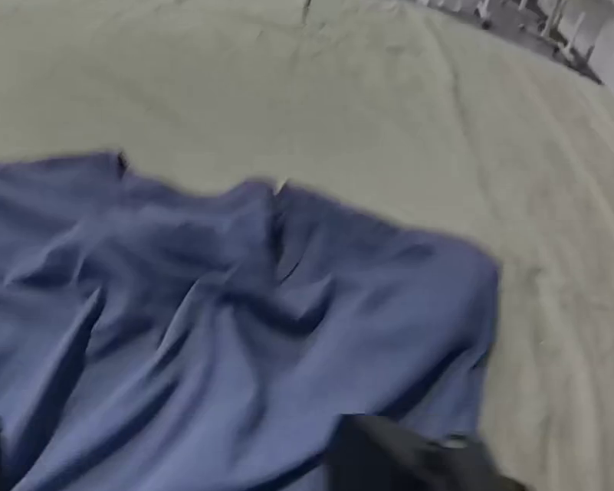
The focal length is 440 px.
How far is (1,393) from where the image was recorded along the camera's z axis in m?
0.172

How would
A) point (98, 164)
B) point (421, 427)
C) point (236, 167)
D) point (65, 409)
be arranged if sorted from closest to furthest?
point (65, 409) → point (421, 427) → point (98, 164) → point (236, 167)

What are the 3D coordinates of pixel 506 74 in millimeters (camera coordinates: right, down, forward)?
(345, -266, 658)

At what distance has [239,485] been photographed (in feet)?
0.608

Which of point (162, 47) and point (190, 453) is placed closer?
point (190, 453)

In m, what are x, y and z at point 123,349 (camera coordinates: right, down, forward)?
(-0.095, 0.057, 0.212)

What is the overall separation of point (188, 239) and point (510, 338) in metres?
0.233

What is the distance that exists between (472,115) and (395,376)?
38.4cm

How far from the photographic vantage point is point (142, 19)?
18.96 inches

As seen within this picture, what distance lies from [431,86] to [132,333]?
1.539 feet

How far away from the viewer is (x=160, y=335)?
0.225 m

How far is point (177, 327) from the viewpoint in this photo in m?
0.227

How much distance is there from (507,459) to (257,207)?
0.229m

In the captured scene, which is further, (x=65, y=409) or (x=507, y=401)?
(x=507, y=401)

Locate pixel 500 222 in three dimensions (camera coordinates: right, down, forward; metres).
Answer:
(0.177, -0.018, 0.379)

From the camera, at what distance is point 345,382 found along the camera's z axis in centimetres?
23.0

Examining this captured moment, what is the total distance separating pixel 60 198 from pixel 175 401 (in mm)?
163

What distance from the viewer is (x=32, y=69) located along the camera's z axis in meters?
0.357

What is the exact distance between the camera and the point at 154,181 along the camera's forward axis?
294 mm

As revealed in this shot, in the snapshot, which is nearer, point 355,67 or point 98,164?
point 98,164

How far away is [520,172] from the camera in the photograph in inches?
17.71

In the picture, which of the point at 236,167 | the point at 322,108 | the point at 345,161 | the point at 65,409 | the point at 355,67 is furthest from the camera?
the point at 355,67

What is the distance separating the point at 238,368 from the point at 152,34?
1.356 feet
